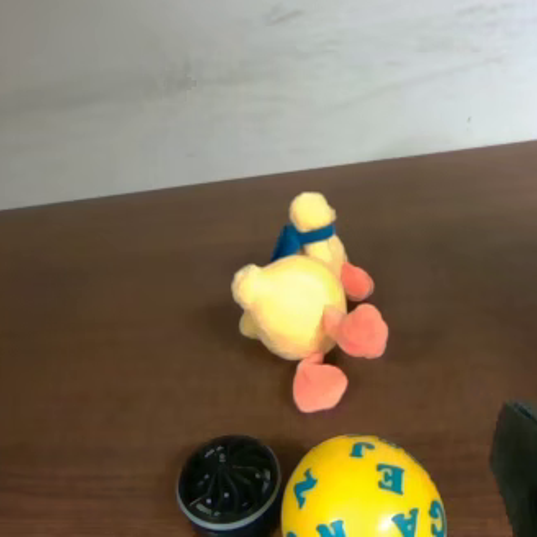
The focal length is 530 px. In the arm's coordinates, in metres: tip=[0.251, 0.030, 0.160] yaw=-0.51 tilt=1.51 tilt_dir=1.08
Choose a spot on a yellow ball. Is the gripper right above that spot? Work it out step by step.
Yellow ball: pixel (362, 493)
Spot straight below the gripper: below the picture
Offset right in the picture ≈ 0.026 m
Offset up in the picture ≈ 0.066 m
Picture right, in the arm's axes = (cos(yaw), sin(yaw)) = (cos(-0.51), sin(-0.51)) = (0.873, -0.488)
Picture up, in the arm's axes = (-sin(yaw), cos(yaw)) = (0.488, 0.873)
Move = offset right × picture right + offset up × picture up = 0.026 × (0.873, -0.488) + 0.066 × (0.488, 0.873) = (0.055, 0.045) m
New position = tip + move = (0.251, 0.030) + (0.055, 0.045) = (0.306, 0.075) m
Distance to move = √(0.055² + 0.045²) = 0.071 m
Lined up (within 0.02 m)? 0.071 ≥ 0.02, so no
